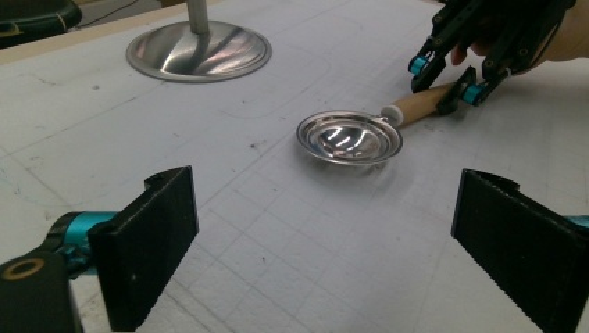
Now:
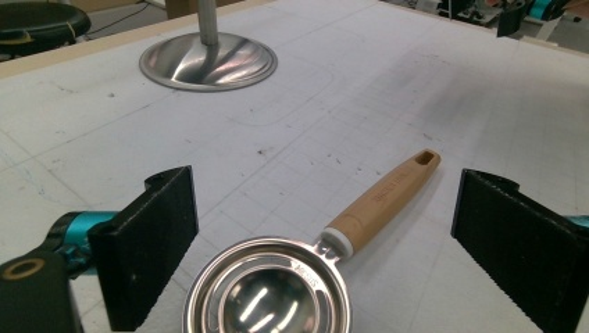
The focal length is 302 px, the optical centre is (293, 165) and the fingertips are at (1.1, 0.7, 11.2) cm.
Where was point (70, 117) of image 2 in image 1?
[51, 111]
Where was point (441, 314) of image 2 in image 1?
[445, 318]
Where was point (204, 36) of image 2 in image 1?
[194, 25]
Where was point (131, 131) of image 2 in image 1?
[116, 125]
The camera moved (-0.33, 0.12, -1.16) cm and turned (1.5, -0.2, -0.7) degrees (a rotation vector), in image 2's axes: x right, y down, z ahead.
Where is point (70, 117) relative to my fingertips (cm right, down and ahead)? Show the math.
Same point in image 1: (51, 111)
Lens distortion: small
Without the rotation = (51, 111) rotated by (-1.5, 0.2, 0.7) degrees = (54, 116)
Disparity in x = 54 - 70 = -16 px
Pixels from centre = 54 - 293 = -239 px
Depth = (focal length · move right - pixels from centre · move ahead) / disparity = (302 · (-0.33) - (-239) · (-1.16)) / (-16) = (-99.66 - 277.24) / (-16) = -376.9 / (-16) = 23.6 cm
Right of the camera ≈ -17.7 cm
Down from the camera ≈ -3.8 cm
Offset = (right, down, depth) - fingertips = (-17.7, -3.8, 23.6) - (1.1, 0.7, 11.2) = (-18.8, -4.5, 12.4) cm
Would the fingertips close on that exact spot? no
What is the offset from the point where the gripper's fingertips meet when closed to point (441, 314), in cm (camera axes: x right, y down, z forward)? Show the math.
Same point in image 1: (445, 318)
Lens distortion: small
Without the rotation = (445, 318) rotated by (-1.5, 0.2, 0.7) degrees = (446, 330)
Disparity in y = 330 - 314 = 16 px
Pixels from centre = 330 - 165 = 165 px
Depth = (focal length · move down - pixels from centre · move ahead) / disparity = (302 · 0.12 - 165 · (-1.16)) / 16 = (36.24 - (-191.4)) / 16 = 227.64 / 16 = 14.2 cm
Right of the camera = (x - centre x) · depth / focal length = (441 - 293) · 14.2 / 302 = 7.0 cm
Down from the camera = (y - centre y) · depth / focal length = (314 - 165) · 14.2 / 302 = 7.0 cm
Offset = (right, down, depth) - fingertips = (7.0, 7.0, 14.2) - (1.1, 0.7, 11.2) = (5.9, 6.3, 3.0) cm
Would the fingertips close on that exact spot? no
